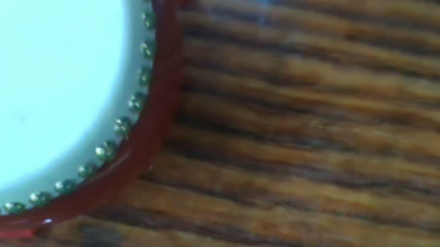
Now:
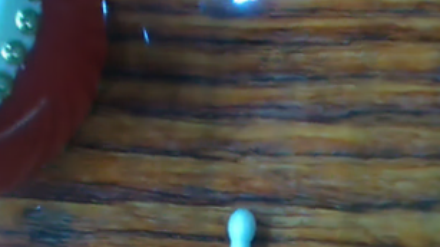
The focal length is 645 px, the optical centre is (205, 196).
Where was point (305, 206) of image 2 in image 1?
out of view
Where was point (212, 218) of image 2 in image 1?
out of view
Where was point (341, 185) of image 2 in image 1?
[355, 243]
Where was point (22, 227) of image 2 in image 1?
[76, 239]
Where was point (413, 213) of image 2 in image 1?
out of view
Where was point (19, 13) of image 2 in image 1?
[131, 96]
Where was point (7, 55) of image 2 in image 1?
[117, 128]
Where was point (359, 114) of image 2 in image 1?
[378, 185]
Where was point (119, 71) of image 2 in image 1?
[178, 116]
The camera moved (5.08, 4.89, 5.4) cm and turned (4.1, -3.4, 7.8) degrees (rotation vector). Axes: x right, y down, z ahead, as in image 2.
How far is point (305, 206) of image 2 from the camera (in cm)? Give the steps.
Same point in image 1: out of view, so can't triangulate
Depth ≈ 34.4 cm
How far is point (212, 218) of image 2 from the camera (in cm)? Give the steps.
Same point in image 1: out of view, so can't triangulate
Depth ≈ 34.9 cm
